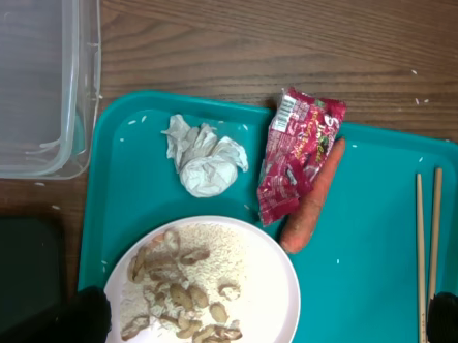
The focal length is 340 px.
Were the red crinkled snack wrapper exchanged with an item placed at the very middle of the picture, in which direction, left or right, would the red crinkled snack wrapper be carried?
left
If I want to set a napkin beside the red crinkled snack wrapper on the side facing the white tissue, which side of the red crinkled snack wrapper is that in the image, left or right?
left
